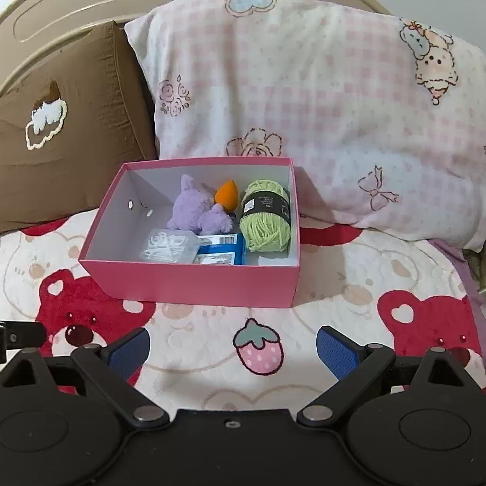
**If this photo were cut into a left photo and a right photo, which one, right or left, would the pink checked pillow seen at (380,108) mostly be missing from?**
Left.

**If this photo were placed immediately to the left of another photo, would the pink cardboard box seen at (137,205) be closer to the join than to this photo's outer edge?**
No.

